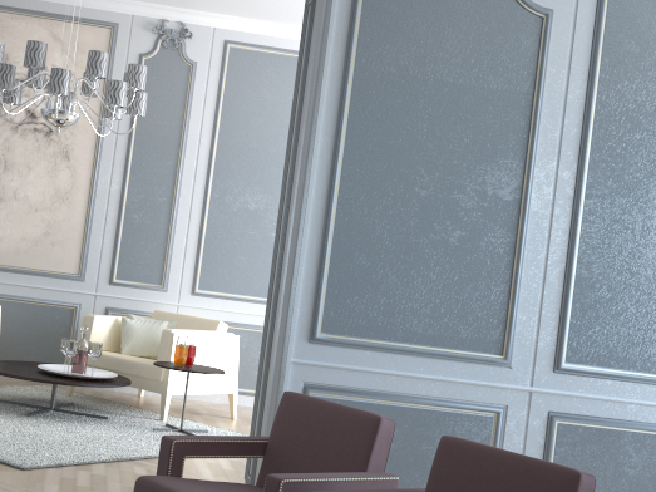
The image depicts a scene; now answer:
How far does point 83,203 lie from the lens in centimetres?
771

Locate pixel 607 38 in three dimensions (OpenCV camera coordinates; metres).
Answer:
(1.13, -0.84, 4.60)

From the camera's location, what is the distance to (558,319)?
4555mm

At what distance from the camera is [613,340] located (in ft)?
15.1

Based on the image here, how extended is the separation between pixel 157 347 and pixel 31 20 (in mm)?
2479

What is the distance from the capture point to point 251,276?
26.1ft

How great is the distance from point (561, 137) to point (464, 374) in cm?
103

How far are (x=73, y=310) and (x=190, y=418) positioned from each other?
133 cm

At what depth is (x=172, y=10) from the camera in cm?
781

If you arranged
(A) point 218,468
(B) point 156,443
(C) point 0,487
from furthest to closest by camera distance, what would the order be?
(B) point 156,443 → (A) point 218,468 → (C) point 0,487

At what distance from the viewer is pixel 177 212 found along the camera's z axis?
7.86m

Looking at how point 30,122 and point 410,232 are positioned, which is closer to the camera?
point 410,232

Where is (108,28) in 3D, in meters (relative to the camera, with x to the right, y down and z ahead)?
(-1.55, -1.54, 7.75)

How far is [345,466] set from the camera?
3268 mm

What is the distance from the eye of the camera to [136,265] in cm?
780

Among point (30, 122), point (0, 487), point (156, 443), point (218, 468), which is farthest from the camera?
point (30, 122)

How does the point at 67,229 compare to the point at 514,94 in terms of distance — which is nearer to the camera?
the point at 514,94

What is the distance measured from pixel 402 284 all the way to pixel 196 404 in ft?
11.8

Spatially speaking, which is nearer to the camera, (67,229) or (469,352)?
(469,352)

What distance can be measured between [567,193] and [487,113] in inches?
18.2

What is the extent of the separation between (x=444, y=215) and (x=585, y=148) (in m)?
0.64

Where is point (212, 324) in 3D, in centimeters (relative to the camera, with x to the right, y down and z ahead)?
(-76, 51, 724)

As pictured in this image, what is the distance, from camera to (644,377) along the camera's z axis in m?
4.62
